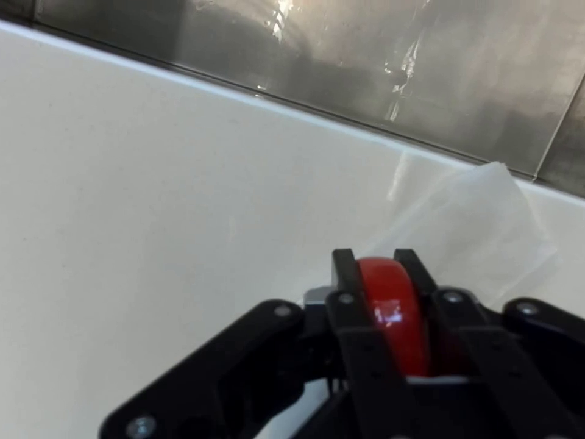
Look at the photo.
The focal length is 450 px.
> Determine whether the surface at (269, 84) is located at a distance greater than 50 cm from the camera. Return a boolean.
False
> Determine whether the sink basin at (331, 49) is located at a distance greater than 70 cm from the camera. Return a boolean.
False
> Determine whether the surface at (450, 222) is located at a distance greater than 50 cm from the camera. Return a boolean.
False
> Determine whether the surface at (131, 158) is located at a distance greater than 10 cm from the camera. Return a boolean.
True
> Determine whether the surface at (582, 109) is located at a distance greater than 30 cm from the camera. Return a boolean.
True
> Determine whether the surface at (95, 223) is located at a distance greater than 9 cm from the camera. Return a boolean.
True
